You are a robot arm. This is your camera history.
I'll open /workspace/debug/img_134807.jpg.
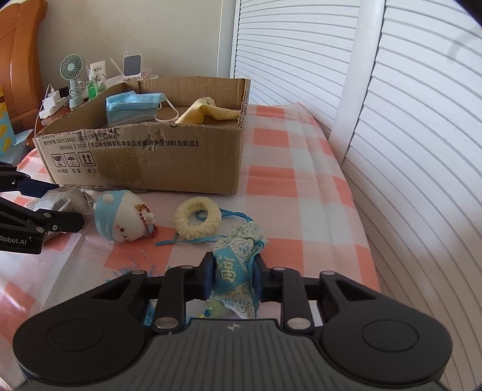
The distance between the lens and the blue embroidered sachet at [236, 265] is 4.9 inches.
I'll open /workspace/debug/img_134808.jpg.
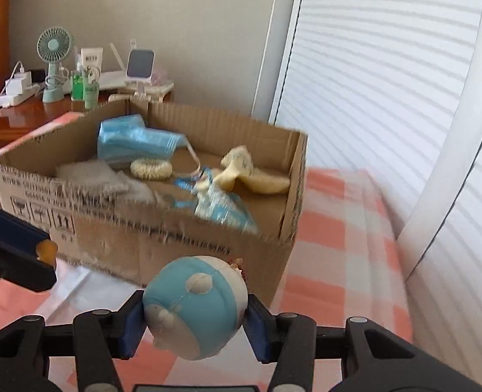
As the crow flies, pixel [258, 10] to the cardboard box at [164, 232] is 36.9 inches.
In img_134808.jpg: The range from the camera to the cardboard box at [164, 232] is 7.8 inches.
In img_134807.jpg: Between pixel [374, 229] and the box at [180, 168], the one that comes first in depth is the box at [180, 168].
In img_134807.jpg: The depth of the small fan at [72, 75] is 22.1 inches.
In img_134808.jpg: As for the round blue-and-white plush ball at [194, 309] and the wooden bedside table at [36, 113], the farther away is the wooden bedside table.
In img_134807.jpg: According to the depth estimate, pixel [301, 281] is 3.4 inches from the camera.
